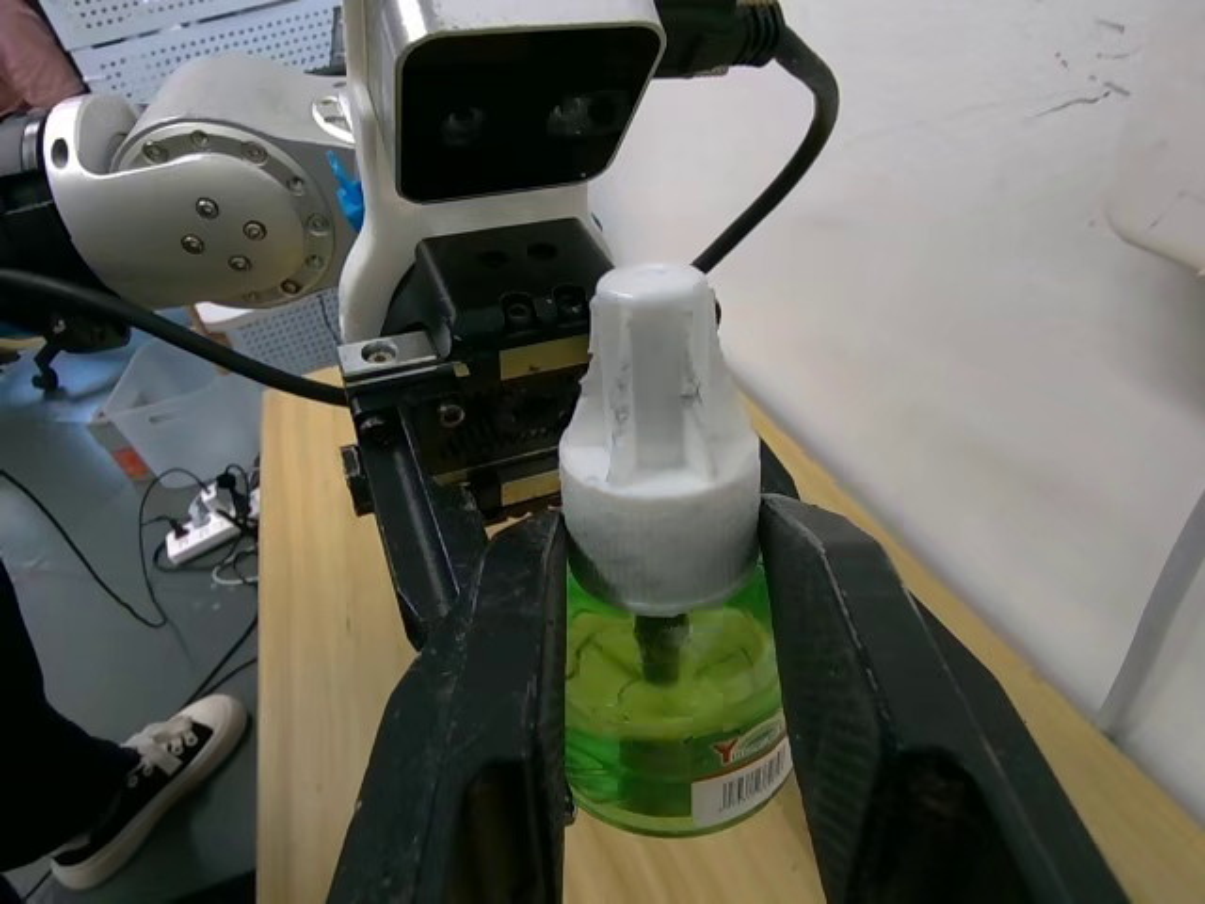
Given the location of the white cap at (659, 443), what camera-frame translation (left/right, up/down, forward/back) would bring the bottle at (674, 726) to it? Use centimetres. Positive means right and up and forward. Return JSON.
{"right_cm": -0.3, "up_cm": 3.9, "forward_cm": -1.3}
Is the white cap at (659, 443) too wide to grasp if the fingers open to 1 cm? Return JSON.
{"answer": true}
